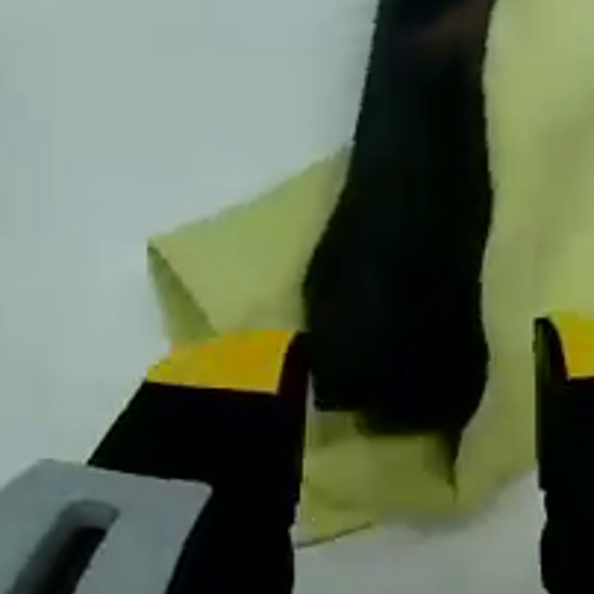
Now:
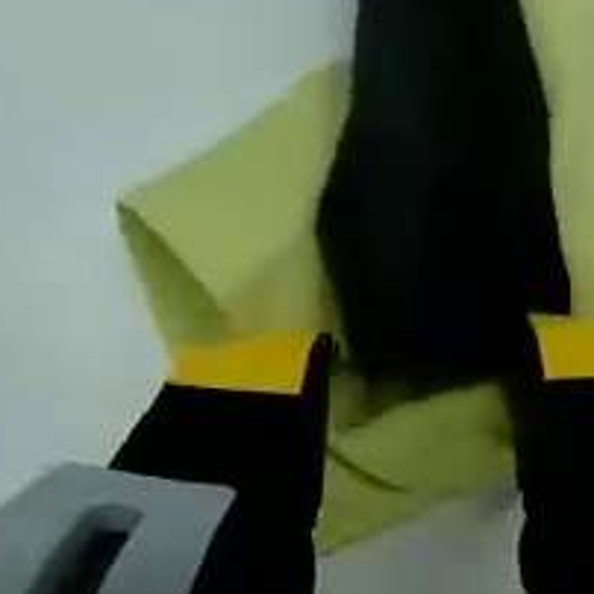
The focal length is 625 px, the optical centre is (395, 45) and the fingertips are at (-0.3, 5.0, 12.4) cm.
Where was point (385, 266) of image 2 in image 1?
[358, 323]
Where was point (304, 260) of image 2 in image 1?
[291, 309]
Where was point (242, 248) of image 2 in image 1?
[244, 295]
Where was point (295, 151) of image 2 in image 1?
[297, 221]
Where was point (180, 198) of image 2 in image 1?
[199, 248]
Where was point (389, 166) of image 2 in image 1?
[369, 242]
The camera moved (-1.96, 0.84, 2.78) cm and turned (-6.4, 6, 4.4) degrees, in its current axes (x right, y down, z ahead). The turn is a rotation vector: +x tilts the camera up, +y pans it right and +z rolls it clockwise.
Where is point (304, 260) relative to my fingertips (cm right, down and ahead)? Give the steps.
Match in image 1: (291, 309)
Lens distortion: large, but it mostly cancels out here
Without the rotation = (291, 309) rotated by (6.4, -6, -4.4) degrees = (246, 244)
Shift in x = 246 - 304 = -58 px
Pixels from centre = 246 - 395 = -149 px
Depth = (focal length * move right - pixels from centre * move ahead) / shift = (625 * (-1.96) - (-149) * 2.78) / (-58) = (-1225 - (-414.22)) / (-58) = -810.78 / (-58) = 14.0 cm
Right of the camera: about -2.1 cm
Down from the camera: about 5.0 cm
From the fingertips = (right, down, depth) - fingertips = (-2.1, 5.0, 14.0) - (-0.3, 5.0, 12.4) = (-1.8, 0.0, 1.6) cm
Between the fingers? maybe
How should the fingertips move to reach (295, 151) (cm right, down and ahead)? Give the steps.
Match in image 1: (297, 221)
Lens distortion: small
Without the rotation = (297, 221) rotated by (6.4, -6, -4.4) degrees = (243, 160)
Shift in x = 243 - 295 = -52 px
Pixels from centre = 243 - 395 = -152 px
Depth = (focal length * move right - pixels from centre * move ahead) / shift = (625 * (-1.96) - (-152) * 2.78) / (-52) = (-1225 - (-422.56)) / (-52) = -802.44 / (-52) = 15.4 cm
Right of the camera = (x - centre x) * depth / focal length = (295 - 395) * 15.4 / 625 = -2.5 cm
Down from the camera = (y - centre y) * depth / focal length = (151 - 45) * 15.4 / 625 = 2.6 cm
From the fingertips = (right, down, depth) - fingertips = (-2.5, 2.6, 15.4) - (-0.3, 5.0, 12.4) = (-2.2, -2.4, 3.0) cm
Between the fingers? no
